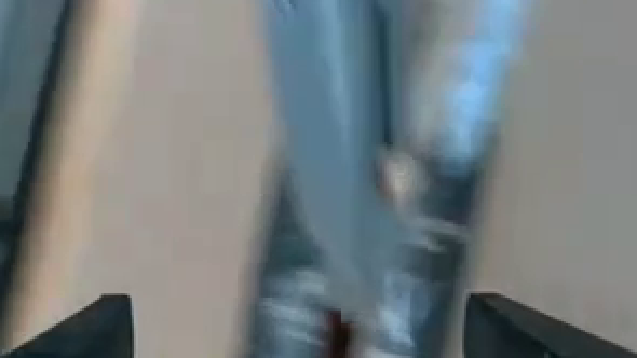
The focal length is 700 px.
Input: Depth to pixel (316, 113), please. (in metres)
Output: About 0.132 m.
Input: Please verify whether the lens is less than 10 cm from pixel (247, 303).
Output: No.
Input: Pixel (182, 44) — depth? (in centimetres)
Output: About 32.6 cm.
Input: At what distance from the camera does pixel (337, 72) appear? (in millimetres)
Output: About 124 mm.
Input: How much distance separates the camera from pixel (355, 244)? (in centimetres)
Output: About 14.9 cm.
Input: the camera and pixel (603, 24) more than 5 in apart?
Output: Yes.
